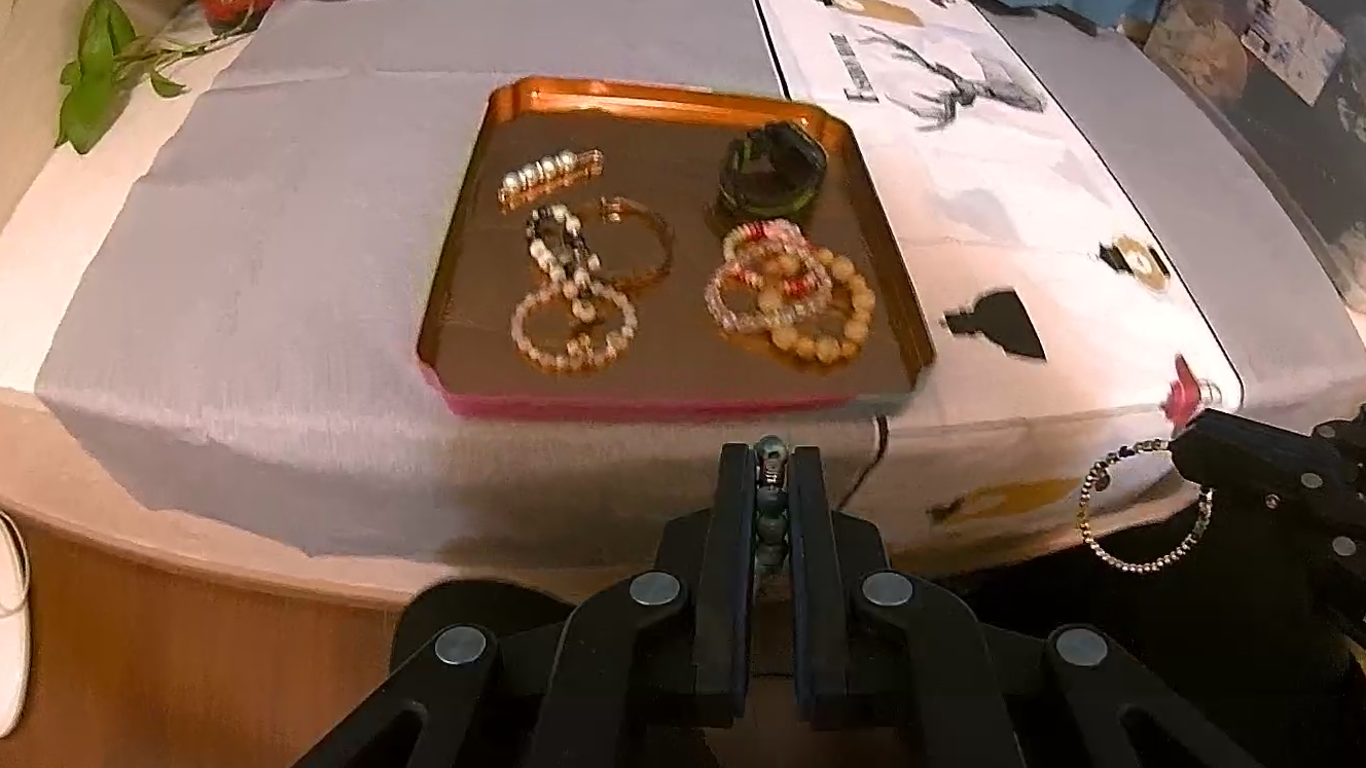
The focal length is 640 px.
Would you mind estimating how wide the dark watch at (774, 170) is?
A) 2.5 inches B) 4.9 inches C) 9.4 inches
A
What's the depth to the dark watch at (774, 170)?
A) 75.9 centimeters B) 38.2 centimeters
B
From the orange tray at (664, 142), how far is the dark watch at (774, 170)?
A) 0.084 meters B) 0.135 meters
A
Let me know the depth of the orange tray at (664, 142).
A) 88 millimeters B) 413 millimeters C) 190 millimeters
B
